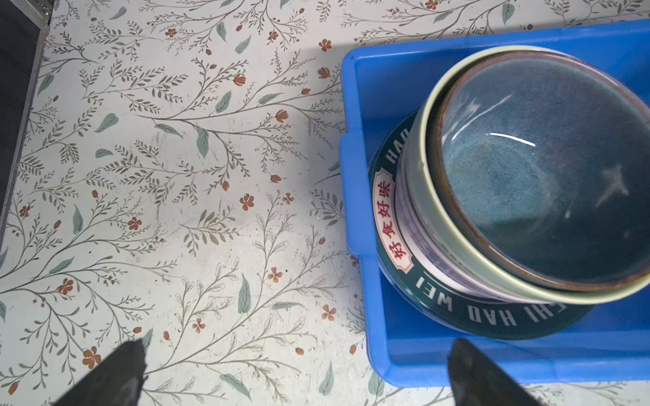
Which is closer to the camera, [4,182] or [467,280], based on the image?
[467,280]

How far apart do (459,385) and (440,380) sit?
0.126 m

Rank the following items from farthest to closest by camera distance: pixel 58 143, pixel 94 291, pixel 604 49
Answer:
pixel 58 143 > pixel 94 291 > pixel 604 49

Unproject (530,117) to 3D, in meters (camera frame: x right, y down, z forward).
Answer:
(0.153, -0.061, 0.248)

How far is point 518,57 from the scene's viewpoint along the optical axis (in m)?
0.212

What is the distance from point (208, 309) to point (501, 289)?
25.0cm

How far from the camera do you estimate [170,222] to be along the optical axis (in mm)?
328

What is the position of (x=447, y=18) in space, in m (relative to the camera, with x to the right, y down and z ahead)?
(0.152, -0.219, 0.397)

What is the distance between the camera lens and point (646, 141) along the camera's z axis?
0.691ft

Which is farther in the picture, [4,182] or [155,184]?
[4,182]

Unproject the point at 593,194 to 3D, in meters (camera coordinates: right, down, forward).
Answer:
(0.181, -0.007, 0.233)

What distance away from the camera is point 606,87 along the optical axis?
0.216 m

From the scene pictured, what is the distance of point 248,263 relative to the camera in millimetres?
318

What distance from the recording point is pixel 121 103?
0.364 meters

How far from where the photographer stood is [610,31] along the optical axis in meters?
0.273

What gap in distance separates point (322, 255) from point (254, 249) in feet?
0.231

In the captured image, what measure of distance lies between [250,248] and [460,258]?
0.202 meters

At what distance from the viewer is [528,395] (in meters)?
0.079

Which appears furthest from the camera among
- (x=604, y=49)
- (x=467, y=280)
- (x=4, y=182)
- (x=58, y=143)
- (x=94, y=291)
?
(x=4, y=182)

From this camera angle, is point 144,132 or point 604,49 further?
point 144,132

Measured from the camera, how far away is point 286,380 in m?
0.293

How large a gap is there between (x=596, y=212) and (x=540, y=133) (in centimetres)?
6.3

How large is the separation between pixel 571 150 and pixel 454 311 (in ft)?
0.461
